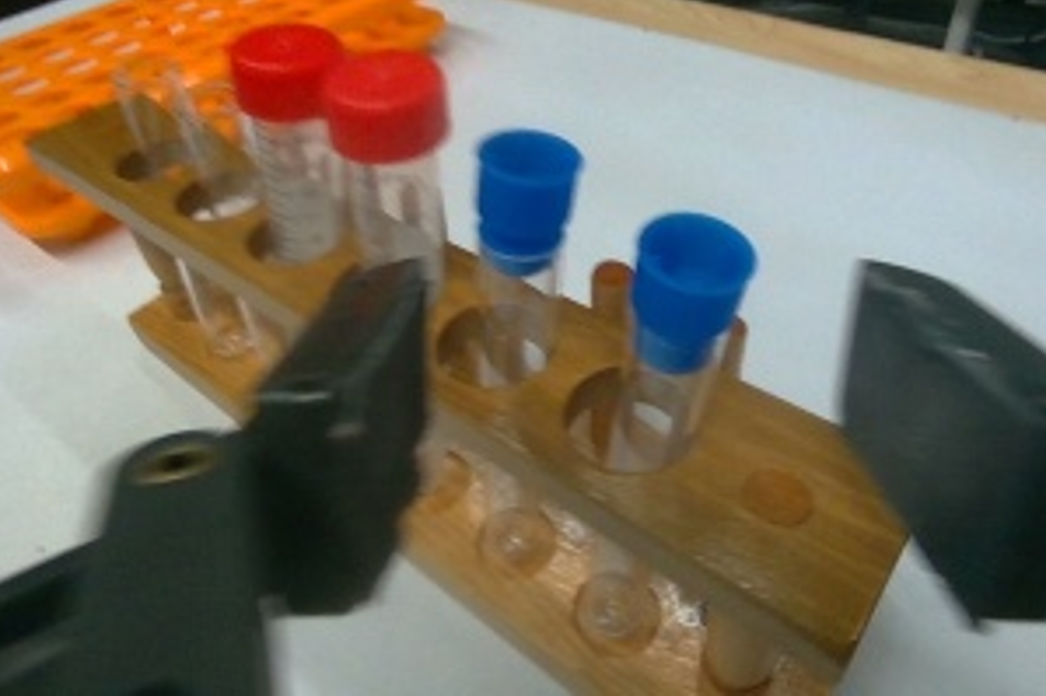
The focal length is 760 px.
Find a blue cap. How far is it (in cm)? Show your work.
Location: (694, 257)
Edges: (653, 366), (709, 219)
Apparent span = √((709 − 653)² + (366 − 219)²) = 157 px
Real span ≈ 2.2 cm
Distance from the camera = focal length × real span / apparent span = 760 × 2.2 / 157 = 10.6 cm
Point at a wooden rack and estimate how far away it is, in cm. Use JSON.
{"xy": [760, 522], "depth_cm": 11.1}
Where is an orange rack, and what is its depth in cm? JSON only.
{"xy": [19, 85], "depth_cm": 33.2}
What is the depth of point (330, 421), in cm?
6.8
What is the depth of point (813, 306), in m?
0.27
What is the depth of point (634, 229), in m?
0.30
